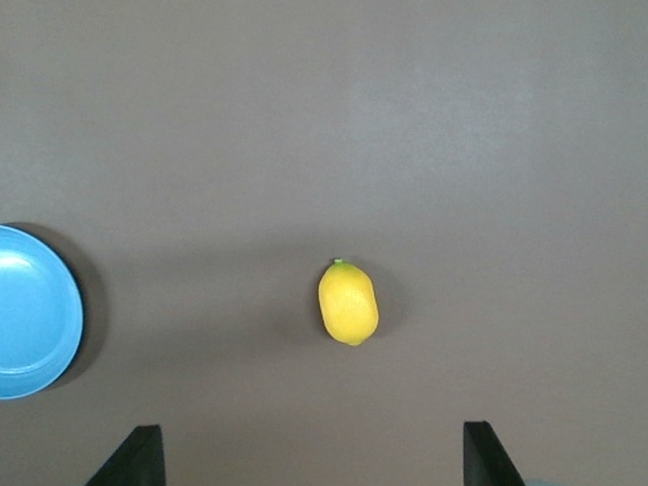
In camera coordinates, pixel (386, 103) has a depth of 544 mm.
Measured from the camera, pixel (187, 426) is 604 mm away.
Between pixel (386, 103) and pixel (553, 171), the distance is 197 mm.
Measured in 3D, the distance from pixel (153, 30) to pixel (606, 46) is 482 mm.
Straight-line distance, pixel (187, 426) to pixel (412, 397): 266 mm.
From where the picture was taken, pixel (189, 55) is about 551 mm away.
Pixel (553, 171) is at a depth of 542 mm.
